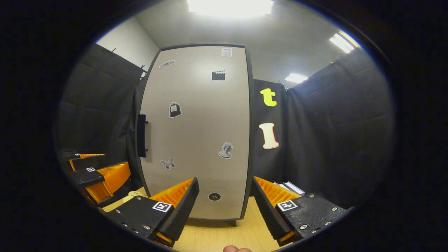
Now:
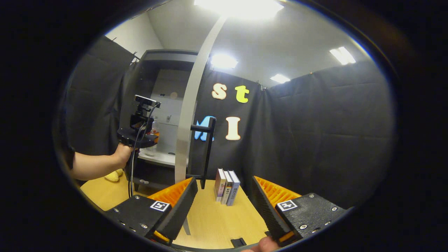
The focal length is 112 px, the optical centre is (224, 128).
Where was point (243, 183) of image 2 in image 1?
hidden
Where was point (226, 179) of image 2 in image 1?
hidden
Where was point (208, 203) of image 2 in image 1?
hidden
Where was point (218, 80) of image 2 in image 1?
hidden
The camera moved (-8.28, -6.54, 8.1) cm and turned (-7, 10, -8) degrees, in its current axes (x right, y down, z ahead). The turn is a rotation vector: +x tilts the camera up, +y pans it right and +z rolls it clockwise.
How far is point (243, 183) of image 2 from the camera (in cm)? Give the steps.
Match in image 1: hidden, so can't triangulate
Depth by eye ~ 109.2 cm
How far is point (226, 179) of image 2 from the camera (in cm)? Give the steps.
Match in image 1: hidden, so can't triangulate
Depth by eye ~ 54.5 cm
